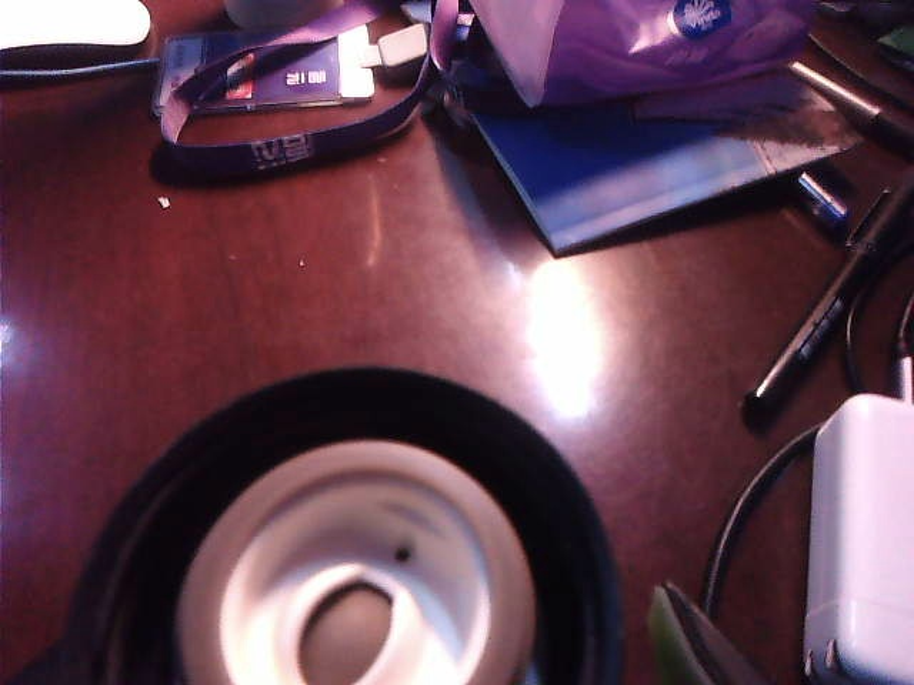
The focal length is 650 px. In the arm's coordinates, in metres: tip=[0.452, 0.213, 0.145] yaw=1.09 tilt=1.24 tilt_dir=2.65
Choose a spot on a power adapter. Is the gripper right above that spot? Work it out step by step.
Power adapter: at (859, 634)
Spot straight below the gripper: below the image
Error right in the image ≈ 0.101 m
Error up in the image ≈ 0.014 m
Image right, in the arm's axes = (cos(yaw), sin(yaw)) = (cos(1.09), sin(1.09)) = (0.462, 0.887)
Image up, in the arm's axes = (-sin(yaw), cos(yaw)) = (-0.887, 0.462)
Move = error right * image right + error up * image up = 0.101 * (0.462, 0.887) + 0.014 * (-0.887, 0.462) = (0.034, 0.096) m
Target = tip + move = (0.452, 0.213) + (0.034, 0.096) = (0.486, 0.309) m
Length of the move = sqrt(0.034^2 + 0.096^2) = 0.102 m
Lined up (within 0.02 m)? 0.102 >= 0.02, so no
